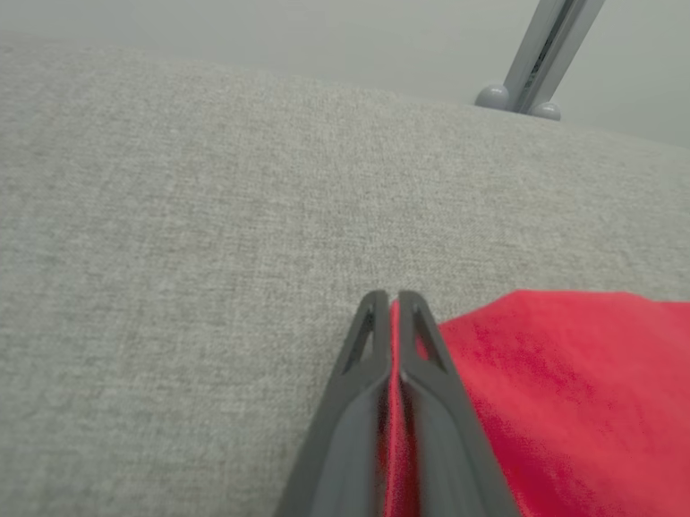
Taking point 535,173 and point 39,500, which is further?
point 535,173

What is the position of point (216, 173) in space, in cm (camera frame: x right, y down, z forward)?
(-4.1, -2.8, 15.0)

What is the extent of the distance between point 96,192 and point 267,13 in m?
0.426

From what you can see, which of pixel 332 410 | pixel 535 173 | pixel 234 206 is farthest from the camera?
pixel 535 173

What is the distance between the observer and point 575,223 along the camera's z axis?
0.538 feet

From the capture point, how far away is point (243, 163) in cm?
15.6

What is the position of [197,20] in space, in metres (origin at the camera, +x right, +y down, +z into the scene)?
(-0.156, -0.256, 0.494)

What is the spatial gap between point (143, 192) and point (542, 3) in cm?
49.7

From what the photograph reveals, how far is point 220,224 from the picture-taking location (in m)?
0.133

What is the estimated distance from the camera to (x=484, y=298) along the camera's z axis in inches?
5.01

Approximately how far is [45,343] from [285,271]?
2.19 inches

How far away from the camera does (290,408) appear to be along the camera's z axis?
9.7cm

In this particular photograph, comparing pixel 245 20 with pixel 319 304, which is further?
pixel 245 20

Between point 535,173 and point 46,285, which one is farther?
point 535,173

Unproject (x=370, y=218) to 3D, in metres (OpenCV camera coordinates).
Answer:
(0.009, -0.013, 0.146)

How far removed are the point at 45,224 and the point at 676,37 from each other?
616 millimetres

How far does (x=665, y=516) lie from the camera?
76mm

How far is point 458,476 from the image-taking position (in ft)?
0.197

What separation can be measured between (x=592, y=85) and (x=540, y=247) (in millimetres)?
475

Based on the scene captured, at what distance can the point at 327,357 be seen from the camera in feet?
0.350

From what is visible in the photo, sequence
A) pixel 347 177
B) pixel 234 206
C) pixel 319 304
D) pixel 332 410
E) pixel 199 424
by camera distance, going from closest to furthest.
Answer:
pixel 332 410 < pixel 199 424 < pixel 319 304 < pixel 234 206 < pixel 347 177

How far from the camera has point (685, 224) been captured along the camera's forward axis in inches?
7.11

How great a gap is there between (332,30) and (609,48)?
0.318 metres
